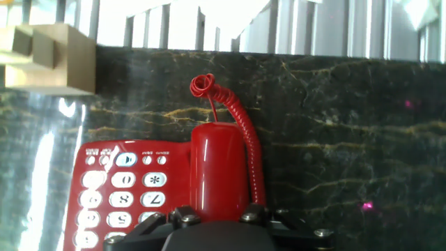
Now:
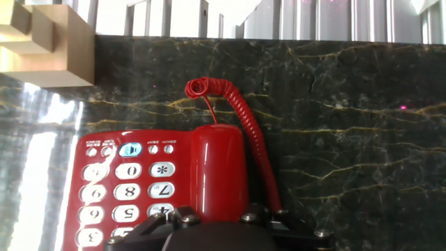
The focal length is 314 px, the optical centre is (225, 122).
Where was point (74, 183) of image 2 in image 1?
[74, 188]
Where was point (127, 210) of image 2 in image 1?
[120, 217]
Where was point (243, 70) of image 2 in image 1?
[237, 83]
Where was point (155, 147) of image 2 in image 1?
[148, 158]
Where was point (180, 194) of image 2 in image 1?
[171, 203]
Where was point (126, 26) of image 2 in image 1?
[126, 36]
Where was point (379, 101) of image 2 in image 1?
[369, 118]
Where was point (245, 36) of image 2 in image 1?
[240, 49]
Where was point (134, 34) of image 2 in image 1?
[133, 45]
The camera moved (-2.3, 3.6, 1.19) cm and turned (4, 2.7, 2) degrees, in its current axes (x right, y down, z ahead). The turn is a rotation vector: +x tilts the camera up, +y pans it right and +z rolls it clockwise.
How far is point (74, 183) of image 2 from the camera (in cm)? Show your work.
Match in image 1: (74, 188)
Lens distortion: small
With the camera's turn undone = (74, 188) rotated by (-4, -2.7, -2) degrees = (55, 219)
Parallax in y = 219 - 183 = 36 px
Pixels from centre = 219 - 122 = 97 px
Depth = (focal length × move down - pixels from centre × move ahead) / parallax = (314 × 3.6 - 97 × 1.19) / 36 = (1130.4 - 115.43) / 36 = 1014.97 / 36 = 28.2 cm
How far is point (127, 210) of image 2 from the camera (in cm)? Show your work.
Match in image 1: (120, 217)
Lens distortion: small
With the camera's turn undone = (120, 217) rotated by (-4, -2.7, -2) degrees = (104, 247)
Parallax in y = 247 - 210 = 37 px
Pixels from centre = 247 - 122 = 125 px
Depth = (focal length × move down - pixels from centre × move ahead) / parallax = (314 × 3.6 - 125 × 1.19) / 37 = (1130.4 - 148.75) / 37 = 981.65 / 37 = 26.5 cm
